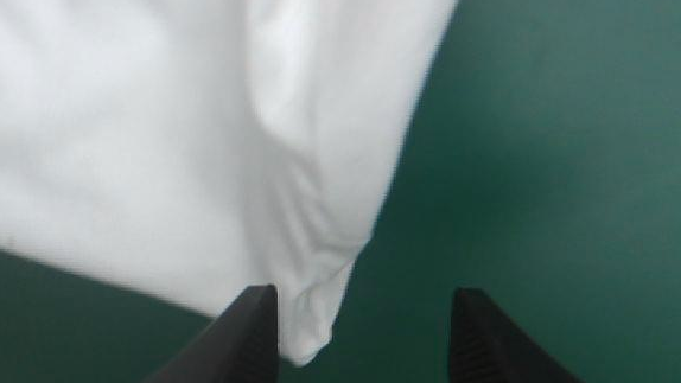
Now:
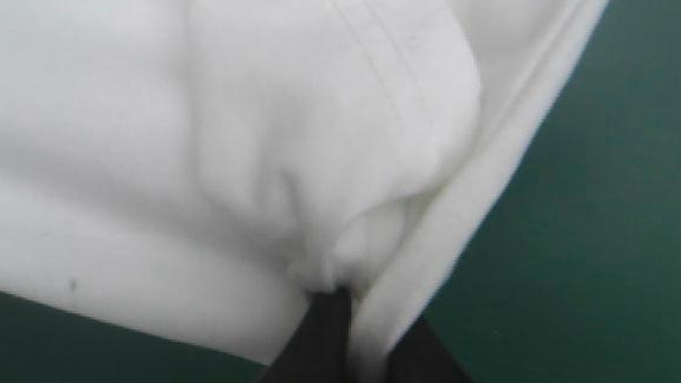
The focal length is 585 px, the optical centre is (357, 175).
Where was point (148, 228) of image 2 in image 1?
out of view
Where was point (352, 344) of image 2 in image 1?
on the gripper
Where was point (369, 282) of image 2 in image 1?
moved
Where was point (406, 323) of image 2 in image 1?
on the gripper
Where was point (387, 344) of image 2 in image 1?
on the gripper
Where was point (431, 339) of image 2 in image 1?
on the gripper
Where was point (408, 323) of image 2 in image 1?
on the gripper
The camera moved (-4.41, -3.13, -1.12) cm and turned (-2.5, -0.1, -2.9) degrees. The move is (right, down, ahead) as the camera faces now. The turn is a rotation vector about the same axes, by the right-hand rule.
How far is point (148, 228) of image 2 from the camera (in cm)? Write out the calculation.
In image 1: out of view, so can't triangulate
Depth ≈ 14.3 cm
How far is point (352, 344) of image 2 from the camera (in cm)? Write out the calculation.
In image 1: it moves with the camera, so can't triangulate
Depth ≈ 10.2 cm
